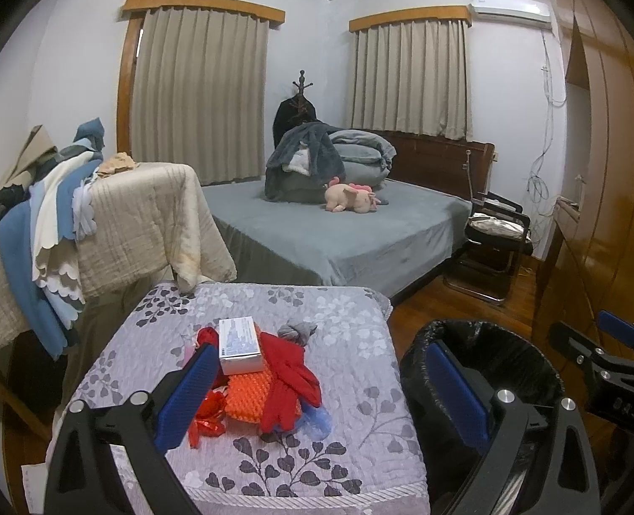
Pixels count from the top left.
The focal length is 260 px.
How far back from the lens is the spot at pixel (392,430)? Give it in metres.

about 0.286m

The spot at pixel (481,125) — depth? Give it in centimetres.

about 183.9cm

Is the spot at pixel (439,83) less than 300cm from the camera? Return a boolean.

true

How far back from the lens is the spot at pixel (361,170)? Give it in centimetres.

about 152.2cm

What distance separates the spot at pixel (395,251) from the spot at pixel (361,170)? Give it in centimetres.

about 64.3cm

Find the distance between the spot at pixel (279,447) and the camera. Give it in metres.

about 0.265m

